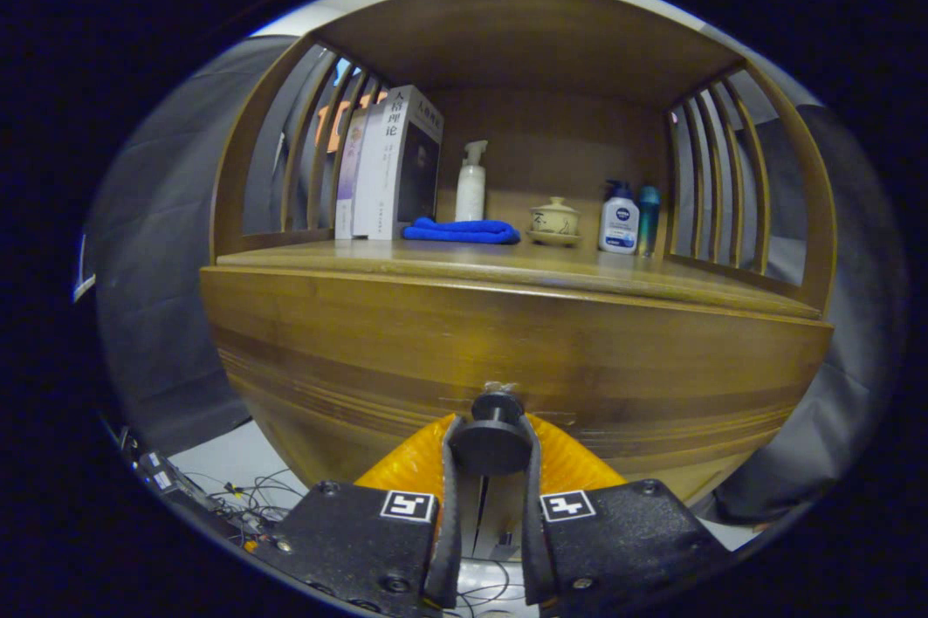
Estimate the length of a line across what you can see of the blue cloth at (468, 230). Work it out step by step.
True size ≈ 14.1 cm
Edge pixels: (407, 227), (519, 233)
Size in pixels = sqrt((519 - 407)^2 + (233 - 227)^2) = 112 px
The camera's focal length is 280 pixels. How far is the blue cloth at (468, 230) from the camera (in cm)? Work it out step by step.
Depth = focal length * true size / size in pixels = 280 * 14.1 / 112 = 35.2 cm
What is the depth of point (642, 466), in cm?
15.0
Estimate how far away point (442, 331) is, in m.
0.135
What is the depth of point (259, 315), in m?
0.145
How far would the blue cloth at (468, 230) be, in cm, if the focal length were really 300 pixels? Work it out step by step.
Depth = focal length * true size / size in pixels = 300 * 14.1 / 112 = 37.8 cm
